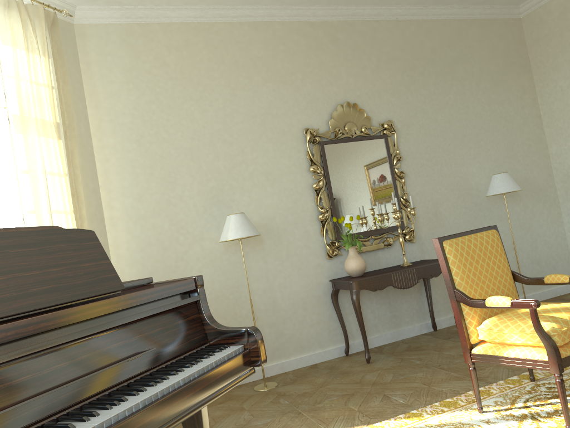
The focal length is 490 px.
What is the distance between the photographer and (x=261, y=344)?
2.04 meters

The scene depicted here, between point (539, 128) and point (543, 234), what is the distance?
4.36ft

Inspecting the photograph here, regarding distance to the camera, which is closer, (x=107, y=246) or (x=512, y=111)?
(x=107, y=246)

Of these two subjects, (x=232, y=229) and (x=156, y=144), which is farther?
(x=156, y=144)

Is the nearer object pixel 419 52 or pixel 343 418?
pixel 343 418

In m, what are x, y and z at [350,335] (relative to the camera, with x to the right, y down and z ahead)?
(0.67, 1.23, 5.02)

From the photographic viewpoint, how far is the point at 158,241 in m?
4.49

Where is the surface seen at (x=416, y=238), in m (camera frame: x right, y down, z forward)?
(1.44, 0.27, 5.40)

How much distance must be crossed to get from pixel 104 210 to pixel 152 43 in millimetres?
1650

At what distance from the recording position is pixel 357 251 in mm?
5137

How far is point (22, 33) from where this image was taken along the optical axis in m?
3.71

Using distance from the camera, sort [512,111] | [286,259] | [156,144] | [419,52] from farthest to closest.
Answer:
[512,111] → [419,52] → [286,259] → [156,144]

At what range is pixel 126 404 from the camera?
57.2 inches

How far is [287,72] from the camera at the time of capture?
5106 millimetres

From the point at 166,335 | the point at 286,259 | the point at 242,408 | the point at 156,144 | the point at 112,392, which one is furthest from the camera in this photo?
the point at 286,259

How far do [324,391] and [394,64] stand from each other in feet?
11.8

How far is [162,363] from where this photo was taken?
6.14ft

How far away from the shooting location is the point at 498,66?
6071 mm

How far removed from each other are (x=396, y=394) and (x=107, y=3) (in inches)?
160

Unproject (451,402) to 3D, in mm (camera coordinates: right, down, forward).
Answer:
(1094, 1233, 3240)

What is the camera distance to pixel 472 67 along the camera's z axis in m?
5.93

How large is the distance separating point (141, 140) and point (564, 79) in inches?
193

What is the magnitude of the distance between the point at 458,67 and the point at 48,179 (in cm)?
465
